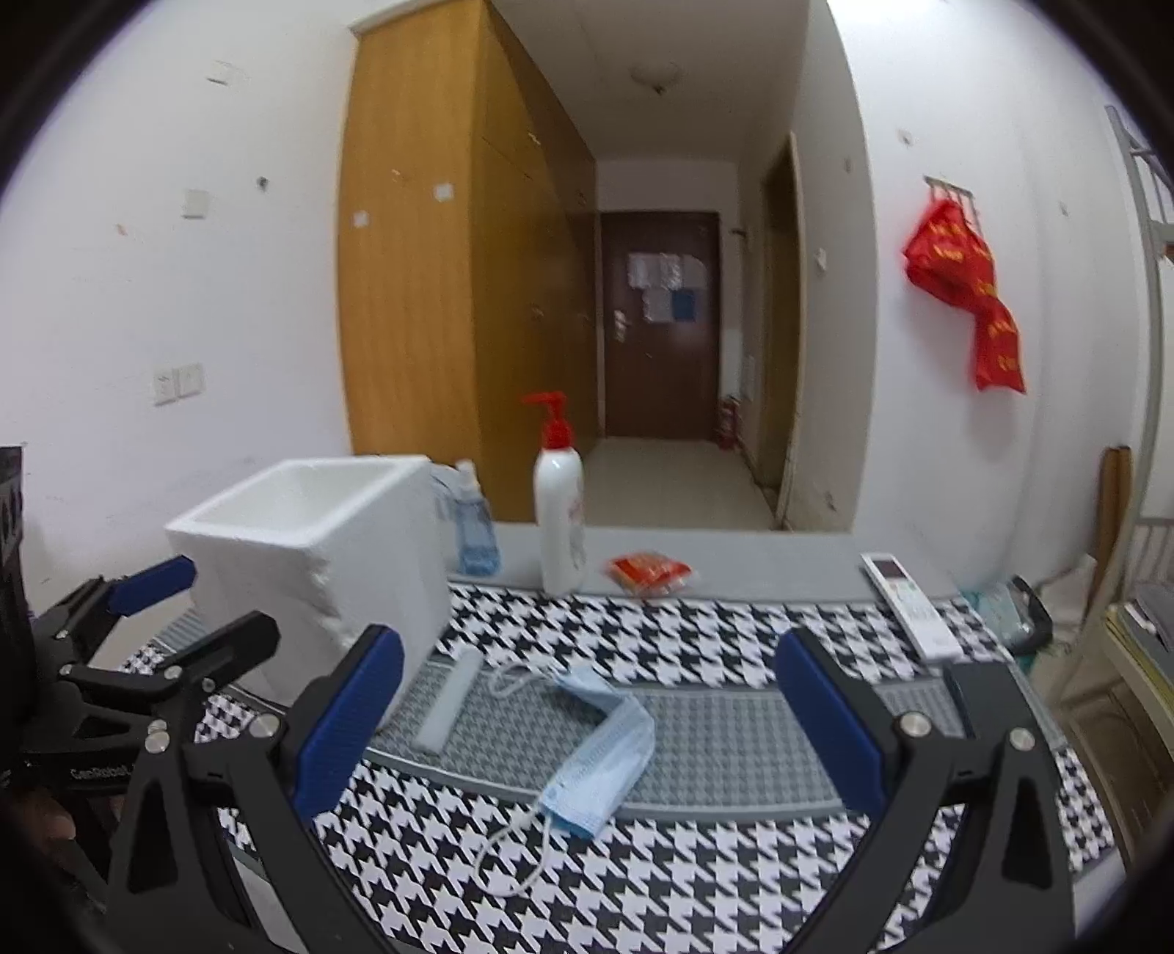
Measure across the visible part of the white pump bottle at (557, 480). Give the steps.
Physical size ≈ 20.0 cm
Edges: (550, 391), (567, 594)
Apparent size = √((567 − 550)² + (594 − 391)²) = 204 px
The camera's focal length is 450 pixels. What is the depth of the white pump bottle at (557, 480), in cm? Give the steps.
Distance = focal length × physical size / apparent size = 450 × 20.0 / 204 = 44.1 cm
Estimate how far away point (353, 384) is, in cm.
153.8
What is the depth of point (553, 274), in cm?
225.3
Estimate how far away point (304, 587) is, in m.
0.225
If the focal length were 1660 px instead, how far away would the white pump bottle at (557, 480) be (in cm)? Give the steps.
Distance = focal length × physical size / apparent size = 1660 × 20.0 / 204 = 162.7 cm
